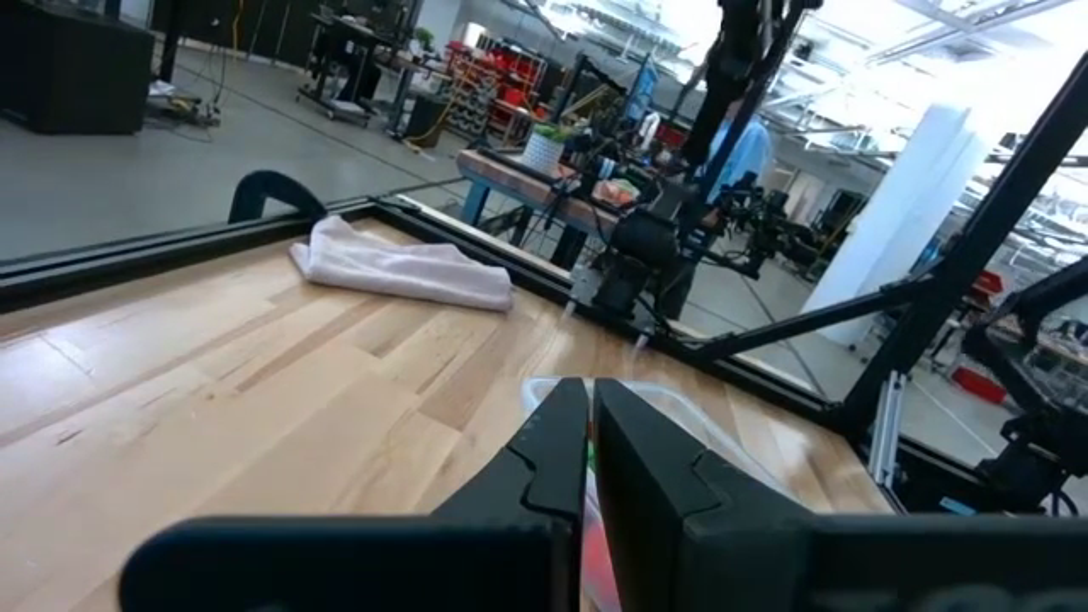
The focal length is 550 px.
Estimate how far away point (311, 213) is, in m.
0.637
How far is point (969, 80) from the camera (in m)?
4.393
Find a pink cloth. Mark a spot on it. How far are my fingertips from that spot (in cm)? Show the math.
Where the fingertips would meet: pixel (599, 407), depth: about 11.0 cm
Pink cloth: pixel (400, 269), depth: about 62.0 cm
Forward = object depth - fingertip depth = 62.0 - 11.0 = 51.0 cm
Right of the fingertips: about -17.7 cm
Down from the fingertips: about -6.6 cm
Total distance = sqrt(forward^2 + right^2 + down^2) = sqrt(51.0^2 + (-17.7)^2 + (-6.6)^2) = 54.4 cm
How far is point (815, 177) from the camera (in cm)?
478.4
